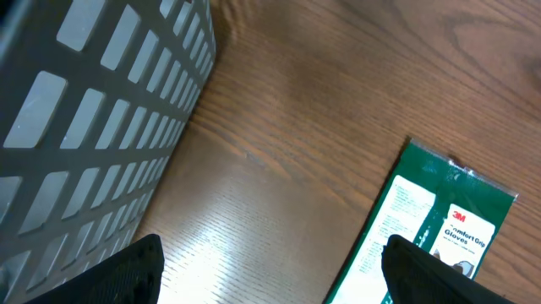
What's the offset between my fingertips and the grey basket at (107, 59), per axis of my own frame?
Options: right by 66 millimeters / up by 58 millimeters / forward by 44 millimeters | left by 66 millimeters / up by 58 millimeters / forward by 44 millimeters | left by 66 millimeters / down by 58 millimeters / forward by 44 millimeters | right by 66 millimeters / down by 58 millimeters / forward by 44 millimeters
left by 66 millimeters / up by 58 millimeters / forward by 44 millimeters

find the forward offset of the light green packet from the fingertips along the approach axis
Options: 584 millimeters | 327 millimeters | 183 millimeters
183 millimeters

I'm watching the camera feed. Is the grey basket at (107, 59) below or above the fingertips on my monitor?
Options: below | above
above

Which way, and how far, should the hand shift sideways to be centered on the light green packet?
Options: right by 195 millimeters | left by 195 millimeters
right by 195 millimeters

